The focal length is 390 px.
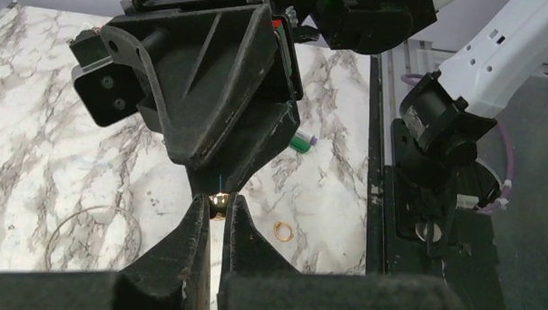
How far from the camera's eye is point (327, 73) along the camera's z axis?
2.210 ft

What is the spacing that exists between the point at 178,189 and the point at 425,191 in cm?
31.4

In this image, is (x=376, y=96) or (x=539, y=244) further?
(x=376, y=96)

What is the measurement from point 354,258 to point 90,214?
0.320 metres

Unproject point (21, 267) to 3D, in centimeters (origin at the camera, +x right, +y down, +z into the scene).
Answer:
(-28.2, 12.6, 41.3)

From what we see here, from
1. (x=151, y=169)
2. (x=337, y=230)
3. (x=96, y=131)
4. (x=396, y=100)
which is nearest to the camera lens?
(x=337, y=230)

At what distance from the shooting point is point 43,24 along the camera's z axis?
0.708 meters

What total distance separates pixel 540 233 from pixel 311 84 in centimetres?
36.7

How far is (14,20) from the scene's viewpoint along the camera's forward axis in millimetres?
714

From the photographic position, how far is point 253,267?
8.1 cm

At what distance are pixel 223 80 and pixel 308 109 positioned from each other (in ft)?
1.515

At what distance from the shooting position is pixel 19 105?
56.9cm

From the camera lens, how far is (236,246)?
3.65 inches

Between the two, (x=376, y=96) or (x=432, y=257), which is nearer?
(x=432, y=257)

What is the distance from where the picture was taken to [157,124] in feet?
0.776

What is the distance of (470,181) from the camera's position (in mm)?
536

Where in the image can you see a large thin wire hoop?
(92, 236)

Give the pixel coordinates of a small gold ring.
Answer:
[283,231]

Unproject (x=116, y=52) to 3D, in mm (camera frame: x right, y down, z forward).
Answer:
(-87, -57, 210)
